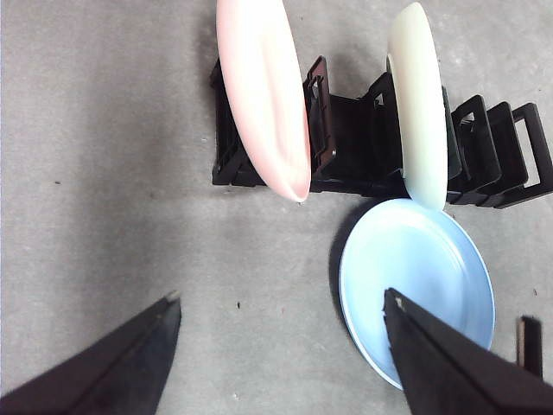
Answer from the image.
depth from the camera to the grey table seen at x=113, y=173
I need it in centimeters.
34.0 cm
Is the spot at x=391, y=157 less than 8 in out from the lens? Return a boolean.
false
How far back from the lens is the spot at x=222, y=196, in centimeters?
37.5 cm
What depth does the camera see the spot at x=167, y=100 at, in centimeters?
38.2 cm
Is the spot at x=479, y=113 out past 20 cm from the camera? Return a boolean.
true
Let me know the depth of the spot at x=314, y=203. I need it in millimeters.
416 mm
